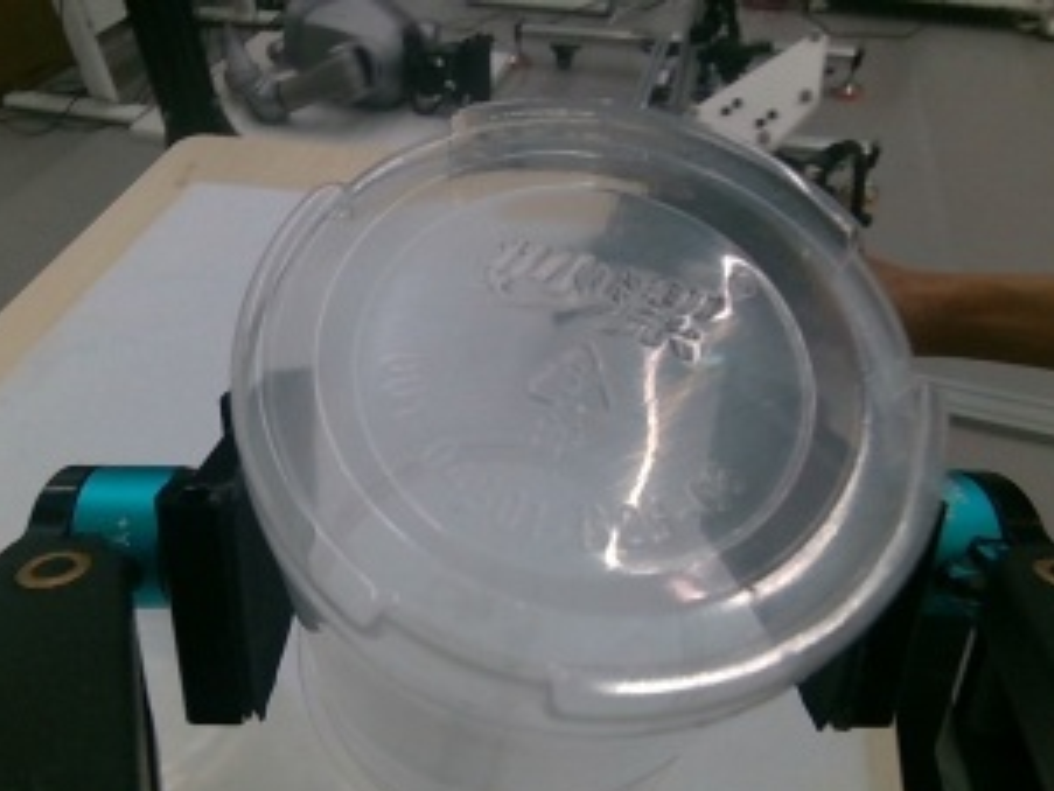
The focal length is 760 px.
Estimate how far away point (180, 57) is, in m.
1.270
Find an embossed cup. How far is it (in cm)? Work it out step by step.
Position in the image: (586, 414)
Endpoints: (291, 580), (885, 305)
Apparent size = √((885 - 291)² + (580 - 305)²) = 655 px
True size ≈ 7.1 cm
Distance = focal length · true size / apparent size = 760 · 7.1 / 655 = 8.2 cm
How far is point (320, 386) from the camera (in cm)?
8.1
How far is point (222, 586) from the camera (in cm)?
8.2
